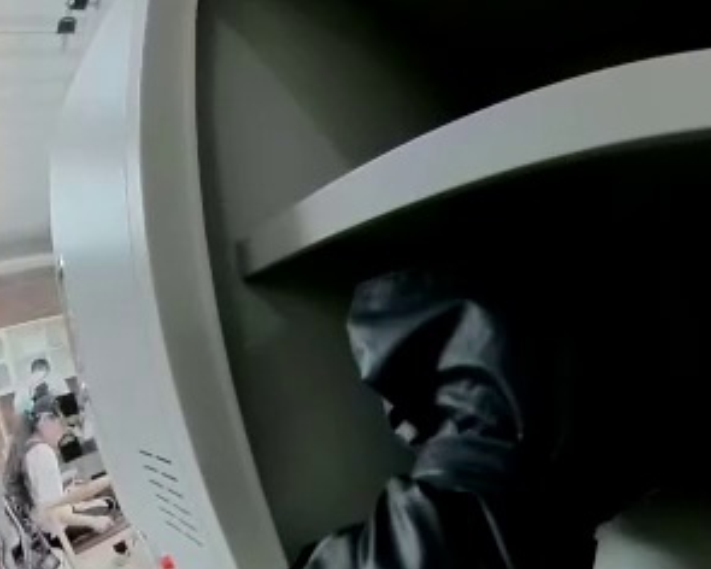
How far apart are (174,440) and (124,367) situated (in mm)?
78

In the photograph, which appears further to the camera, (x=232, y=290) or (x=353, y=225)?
(x=232, y=290)

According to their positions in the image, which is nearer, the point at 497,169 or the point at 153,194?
the point at 497,169

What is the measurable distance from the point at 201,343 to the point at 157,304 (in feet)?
0.08

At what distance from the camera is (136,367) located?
0.664 feet

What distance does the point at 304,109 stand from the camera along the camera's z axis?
0.814 feet

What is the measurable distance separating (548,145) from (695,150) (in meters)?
0.04

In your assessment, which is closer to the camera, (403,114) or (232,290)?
(232,290)

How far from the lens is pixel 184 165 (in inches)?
7.15

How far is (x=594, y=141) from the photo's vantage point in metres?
0.08

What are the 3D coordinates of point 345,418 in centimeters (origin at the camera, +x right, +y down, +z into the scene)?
(-0.9, 8.2, 22.2)

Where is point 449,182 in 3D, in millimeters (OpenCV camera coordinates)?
(28, -33, 116)

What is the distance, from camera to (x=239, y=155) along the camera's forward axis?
0.21 meters

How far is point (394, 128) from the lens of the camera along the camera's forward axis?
1.026ft

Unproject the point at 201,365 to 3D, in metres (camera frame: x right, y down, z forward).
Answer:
(-0.072, 0.034, 0.170)

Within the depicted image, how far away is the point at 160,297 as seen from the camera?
0.17m

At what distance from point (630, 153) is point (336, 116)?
21.7cm

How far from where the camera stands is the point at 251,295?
0.20 meters

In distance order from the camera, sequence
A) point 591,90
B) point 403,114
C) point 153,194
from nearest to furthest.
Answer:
point 591,90 → point 153,194 → point 403,114

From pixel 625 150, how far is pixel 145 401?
243 mm

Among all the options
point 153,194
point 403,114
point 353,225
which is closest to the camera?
point 353,225

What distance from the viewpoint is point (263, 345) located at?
0.20 meters
